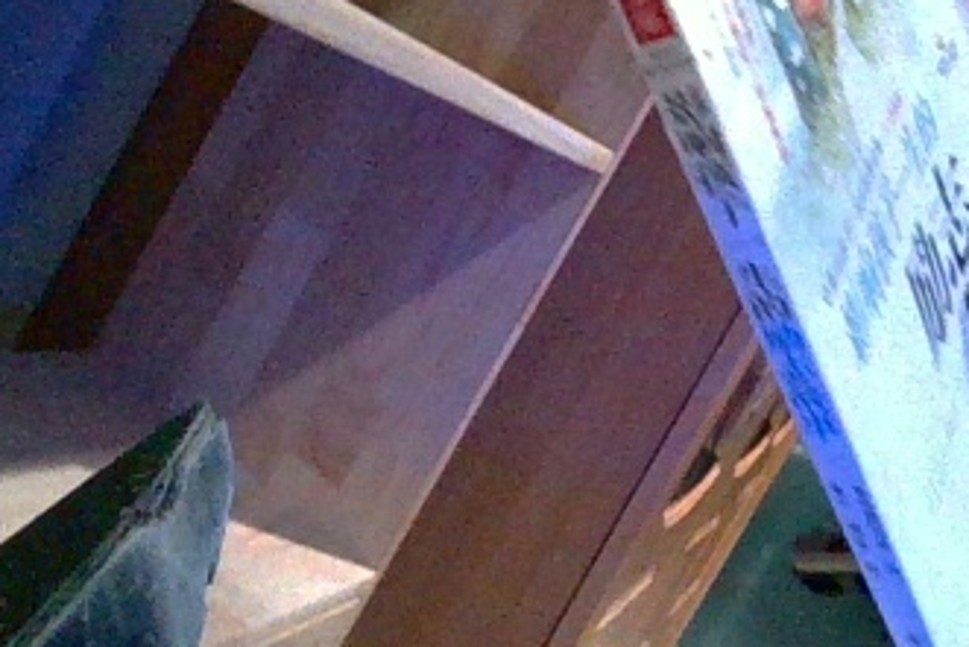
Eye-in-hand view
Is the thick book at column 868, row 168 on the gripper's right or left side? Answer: right
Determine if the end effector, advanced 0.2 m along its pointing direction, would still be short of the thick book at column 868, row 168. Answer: no
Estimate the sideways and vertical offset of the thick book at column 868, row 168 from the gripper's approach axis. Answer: right 0.045 m; down 0.035 m
